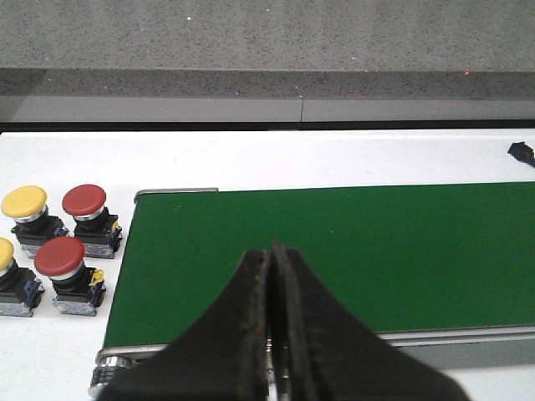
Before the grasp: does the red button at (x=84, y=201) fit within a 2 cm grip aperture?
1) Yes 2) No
2
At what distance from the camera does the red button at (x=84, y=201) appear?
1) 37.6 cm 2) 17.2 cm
1
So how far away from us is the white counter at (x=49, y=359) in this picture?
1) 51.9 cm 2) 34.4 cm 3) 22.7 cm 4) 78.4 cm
2
